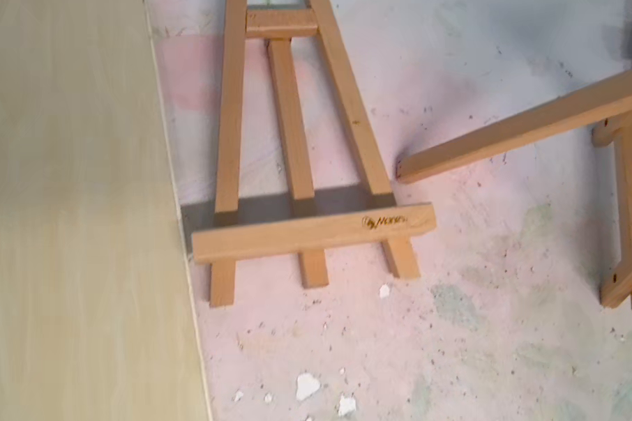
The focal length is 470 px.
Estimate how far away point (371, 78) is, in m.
0.45
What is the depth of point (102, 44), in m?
0.40
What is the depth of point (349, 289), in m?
0.40
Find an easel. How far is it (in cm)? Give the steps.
Position in the image: (391, 223)
Opposite edges: (281, 8), (321, 285)
Span in pixels = √((321 − 281)² + (285 − 8)²) = 280 px
Actual span ≈ 23.5 cm
Depth = focal length × actual span ÷ span in pixels = 470 × 23.5 ÷ 280 = 39.4 cm
